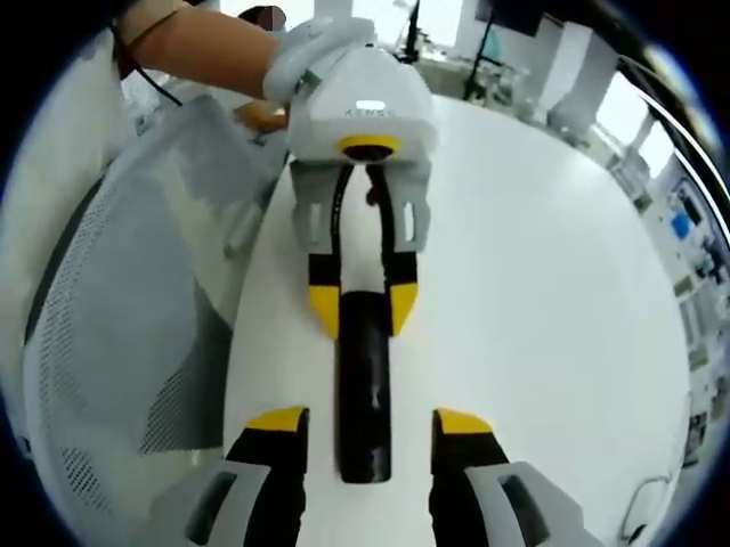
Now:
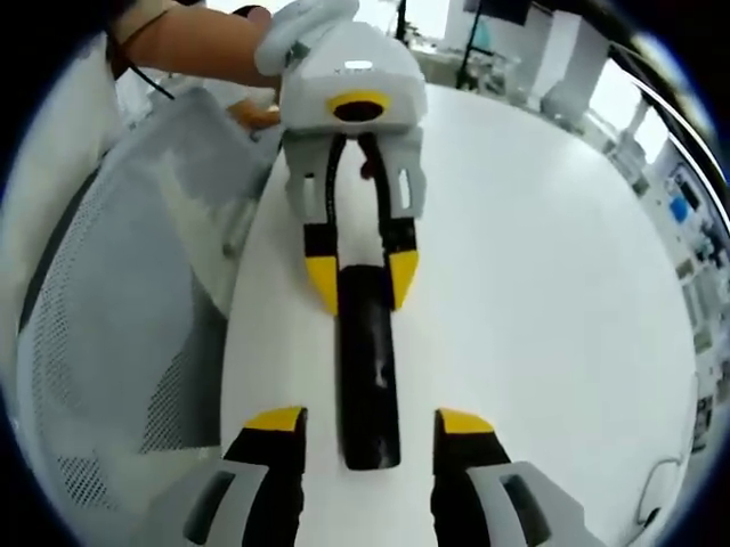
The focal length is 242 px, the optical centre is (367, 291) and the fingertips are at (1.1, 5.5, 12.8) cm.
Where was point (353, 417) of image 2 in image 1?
[350, 434]
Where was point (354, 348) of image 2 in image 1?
[352, 372]
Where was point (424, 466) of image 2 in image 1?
[421, 469]
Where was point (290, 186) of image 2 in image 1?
[296, 215]
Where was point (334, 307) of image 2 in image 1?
[335, 332]
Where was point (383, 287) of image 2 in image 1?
[382, 313]
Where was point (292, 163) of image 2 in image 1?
[299, 191]
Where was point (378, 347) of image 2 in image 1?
[375, 372]
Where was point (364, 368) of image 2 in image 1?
[361, 392]
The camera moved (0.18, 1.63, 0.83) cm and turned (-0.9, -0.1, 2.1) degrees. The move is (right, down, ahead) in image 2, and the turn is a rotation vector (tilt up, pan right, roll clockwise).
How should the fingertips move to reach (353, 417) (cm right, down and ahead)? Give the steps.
Match in image 1: (350, 434)
Lens distortion: too large to triangulate
Depth by eye ≈ 15.3 cm
Right of the camera ≈ -1.0 cm
Down from the camera ≈ 8.8 cm
From the fingertips = (right, down, depth) - fingertips = (-1.0, 8.8, 15.3) - (1.1, 5.5, 12.8) = (-2.1, 3.3, 2.5) cm
If I closed now, would that point be between the fingertips? no
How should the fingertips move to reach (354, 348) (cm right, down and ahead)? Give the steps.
Match in image 1: (352, 372)
Lens distortion: too large to triangulate
Depth by eye ≈ 17.1 cm
Right of the camera = (x - centre x) * depth / focal length = (354 - 367) * 17.1 / 242 = -0.9 cm
Down from the camera = (y - centre y) * depth / focal length = (348 - 291) * 17.1 / 242 = 4.0 cm
From the fingertips = (right, down, depth) - fingertips = (-0.9, 4.0, 17.1) - (1.1, 5.5, 12.8) = (-2.0, -1.5, 4.3) cm
If I closed now, would that point be between the fingertips? no
